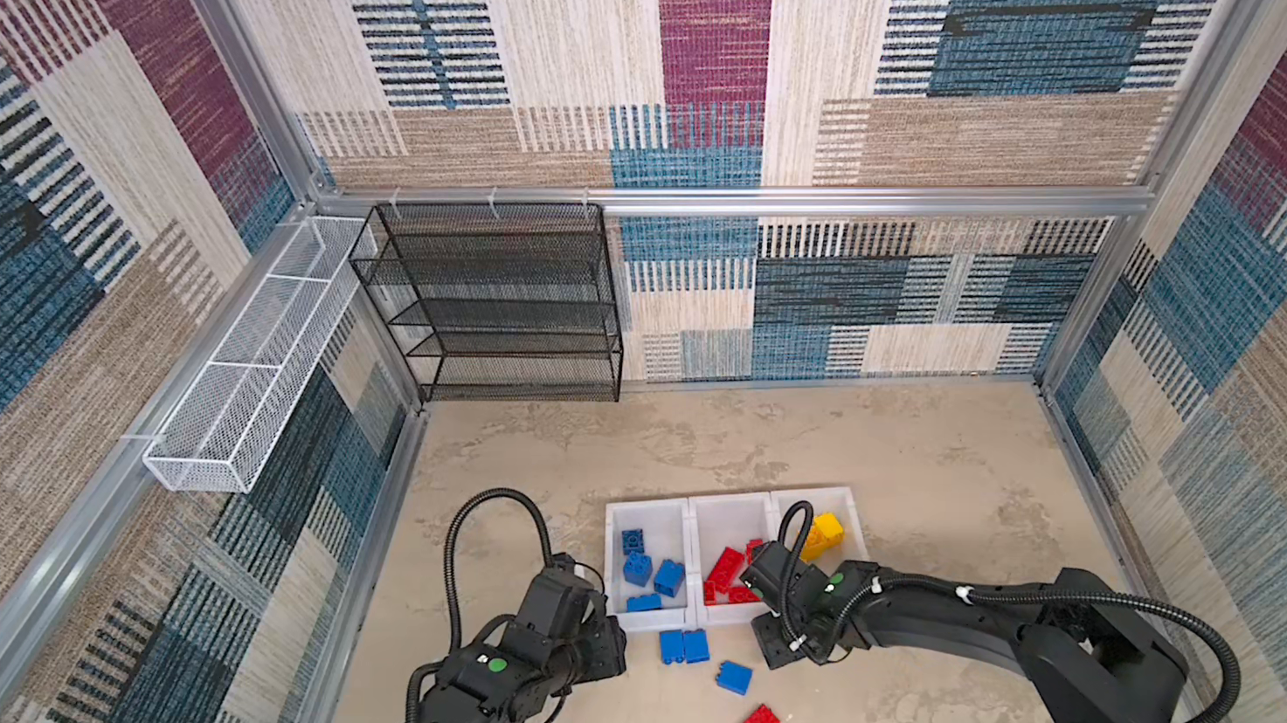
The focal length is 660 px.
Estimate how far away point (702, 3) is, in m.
0.77
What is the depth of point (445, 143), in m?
0.90
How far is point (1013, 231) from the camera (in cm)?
103.7
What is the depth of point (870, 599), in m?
0.62
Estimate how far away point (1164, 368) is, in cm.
96.0
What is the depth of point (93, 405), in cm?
61.7
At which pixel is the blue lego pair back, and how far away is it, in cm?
(688, 647), 90.3 cm
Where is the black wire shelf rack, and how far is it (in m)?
(485, 301), 1.114 m
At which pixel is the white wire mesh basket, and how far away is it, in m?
(234, 412), 0.737 m
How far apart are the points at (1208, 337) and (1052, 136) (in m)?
0.34
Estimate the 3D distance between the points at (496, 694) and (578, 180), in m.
0.71
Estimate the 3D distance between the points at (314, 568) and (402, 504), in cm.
16.9
